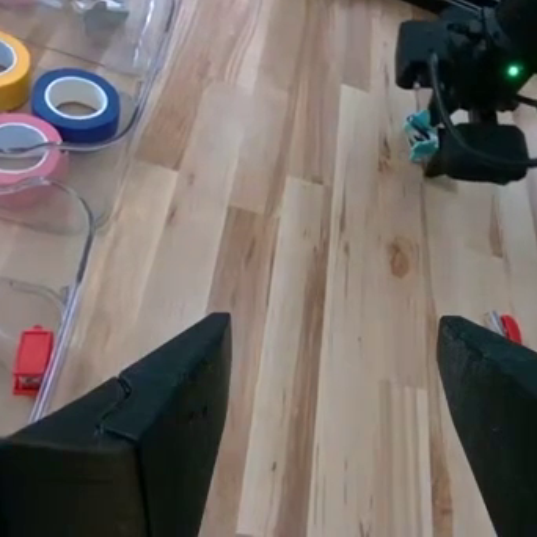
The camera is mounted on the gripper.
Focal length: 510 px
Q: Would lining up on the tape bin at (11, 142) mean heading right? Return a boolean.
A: false
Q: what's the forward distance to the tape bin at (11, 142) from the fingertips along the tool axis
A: 10.3 in
